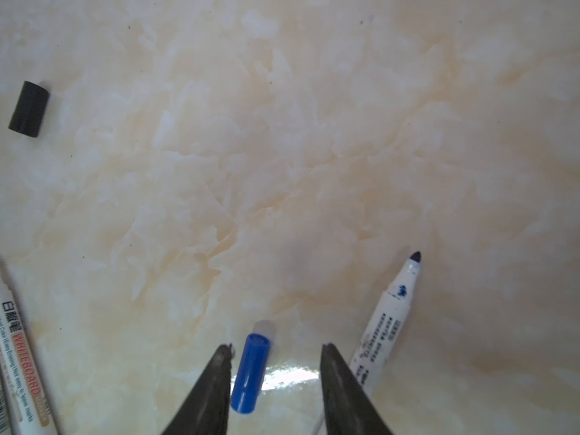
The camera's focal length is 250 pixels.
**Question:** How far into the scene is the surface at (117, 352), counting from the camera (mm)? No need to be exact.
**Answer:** 151 mm

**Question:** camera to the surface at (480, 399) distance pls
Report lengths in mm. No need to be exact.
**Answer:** 126 mm

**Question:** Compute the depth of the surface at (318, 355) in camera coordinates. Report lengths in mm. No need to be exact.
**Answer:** 137 mm

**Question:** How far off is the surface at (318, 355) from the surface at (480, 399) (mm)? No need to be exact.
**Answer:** 79 mm

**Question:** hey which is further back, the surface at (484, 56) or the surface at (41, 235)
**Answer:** the surface at (41, 235)

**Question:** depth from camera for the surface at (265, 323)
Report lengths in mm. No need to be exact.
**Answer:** 141 mm

